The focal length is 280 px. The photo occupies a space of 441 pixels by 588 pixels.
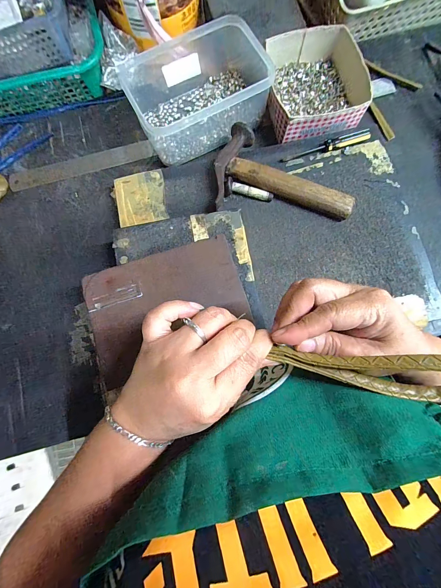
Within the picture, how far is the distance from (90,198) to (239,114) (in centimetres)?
26.8

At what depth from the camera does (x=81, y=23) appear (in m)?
0.401

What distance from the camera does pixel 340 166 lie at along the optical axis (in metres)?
0.407

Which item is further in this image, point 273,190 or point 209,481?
point 273,190

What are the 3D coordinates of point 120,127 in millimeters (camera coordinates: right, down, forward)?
(-164, -271, 448)

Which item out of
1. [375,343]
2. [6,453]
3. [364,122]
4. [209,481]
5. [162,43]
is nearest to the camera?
[209,481]

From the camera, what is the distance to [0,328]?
388 millimetres

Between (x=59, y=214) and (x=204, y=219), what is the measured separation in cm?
23.7

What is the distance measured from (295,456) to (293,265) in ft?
0.860

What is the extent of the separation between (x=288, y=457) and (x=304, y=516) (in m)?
0.029

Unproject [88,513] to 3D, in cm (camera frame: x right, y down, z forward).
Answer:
(-8.8, 14.7, 18.5)

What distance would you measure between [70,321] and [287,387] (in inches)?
12.67

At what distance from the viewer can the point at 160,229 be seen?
0.352 metres

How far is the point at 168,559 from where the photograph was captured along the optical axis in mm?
142

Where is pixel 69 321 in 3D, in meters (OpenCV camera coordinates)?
(-0.215, 0.040, 0.391)

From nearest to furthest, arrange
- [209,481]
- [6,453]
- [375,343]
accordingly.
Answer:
[209,481], [375,343], [6,453]

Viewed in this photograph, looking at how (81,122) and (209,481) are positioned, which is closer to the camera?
(209,481)

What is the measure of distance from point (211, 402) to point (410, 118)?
1.803 feet

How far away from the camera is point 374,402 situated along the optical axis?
7.57 inches

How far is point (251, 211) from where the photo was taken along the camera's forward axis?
0.394 m

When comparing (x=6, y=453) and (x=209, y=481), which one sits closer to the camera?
(x=209, y=481)

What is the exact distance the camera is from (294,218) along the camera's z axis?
1.289ft

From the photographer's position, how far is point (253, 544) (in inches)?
5.77
